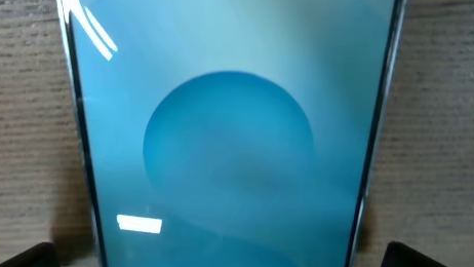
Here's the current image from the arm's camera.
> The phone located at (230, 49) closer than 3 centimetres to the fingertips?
Nope.
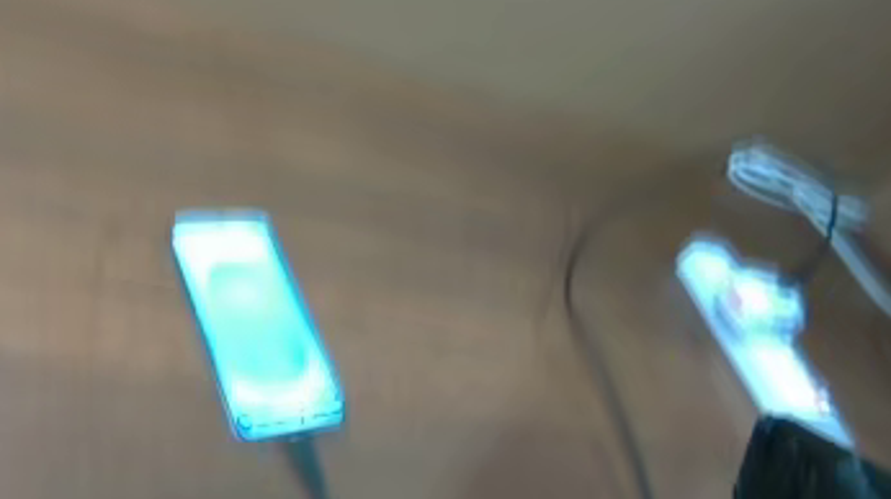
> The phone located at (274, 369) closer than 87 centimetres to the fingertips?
Yep.
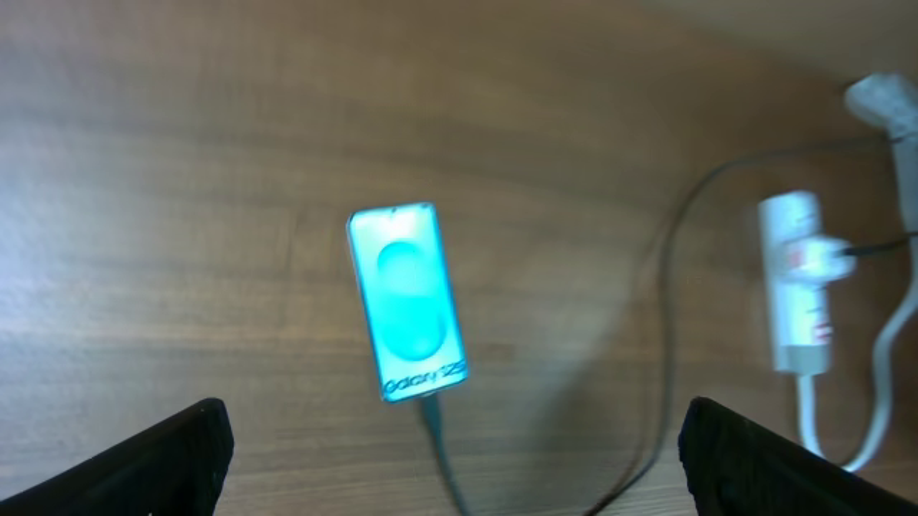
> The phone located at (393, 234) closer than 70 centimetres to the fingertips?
Yep.
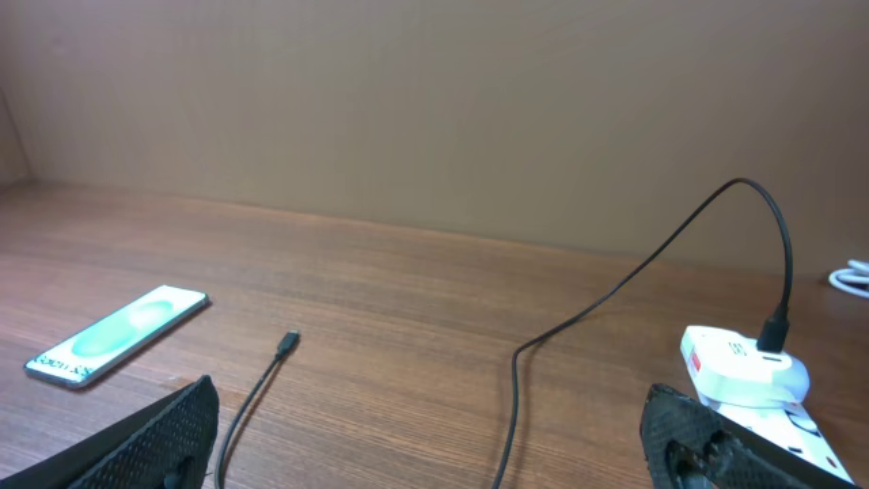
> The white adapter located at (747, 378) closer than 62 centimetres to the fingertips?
Yep.
